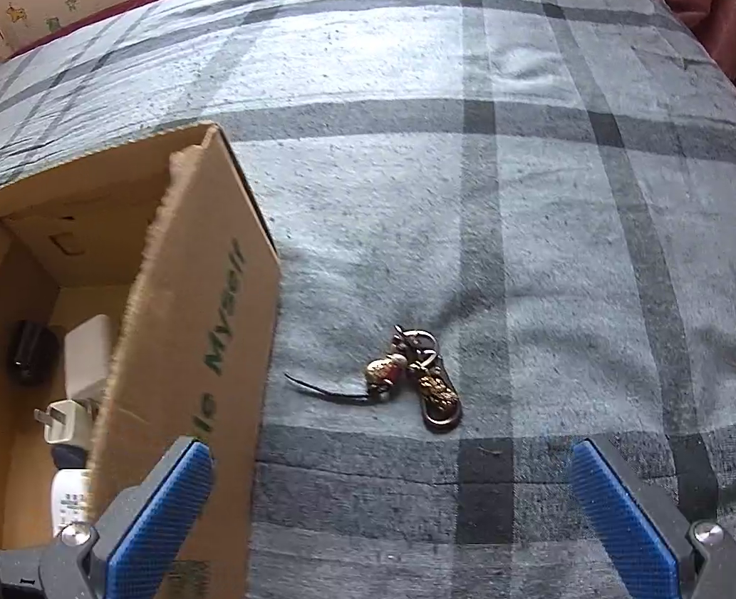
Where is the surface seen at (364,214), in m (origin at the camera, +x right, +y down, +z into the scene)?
(-0.003, -0.058, 0.298)

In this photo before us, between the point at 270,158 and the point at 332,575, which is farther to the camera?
the point at 270,158

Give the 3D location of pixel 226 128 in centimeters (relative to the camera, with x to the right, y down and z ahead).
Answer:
(-13.7, -16.4, 38.4)

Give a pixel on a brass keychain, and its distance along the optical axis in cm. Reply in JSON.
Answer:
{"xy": [414, 376], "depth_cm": 23.2}

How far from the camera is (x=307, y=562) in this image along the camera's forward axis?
18.3 cm

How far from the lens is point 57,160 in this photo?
0.44 metres

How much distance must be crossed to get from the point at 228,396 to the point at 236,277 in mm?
56

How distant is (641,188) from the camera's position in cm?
28.3

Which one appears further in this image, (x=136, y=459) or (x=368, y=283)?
(x=368, y=283)

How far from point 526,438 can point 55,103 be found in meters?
0.80

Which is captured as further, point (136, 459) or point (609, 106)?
point (609, 106)

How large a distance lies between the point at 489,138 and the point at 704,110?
0.853 ft

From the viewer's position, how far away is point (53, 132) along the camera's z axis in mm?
487

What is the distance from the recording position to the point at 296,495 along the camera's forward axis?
0.663 feet

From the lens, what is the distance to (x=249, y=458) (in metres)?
0.20

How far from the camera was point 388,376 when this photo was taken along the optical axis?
232 millimetres

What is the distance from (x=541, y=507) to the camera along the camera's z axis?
180 millimetres

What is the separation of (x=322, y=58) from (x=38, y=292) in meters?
0.37
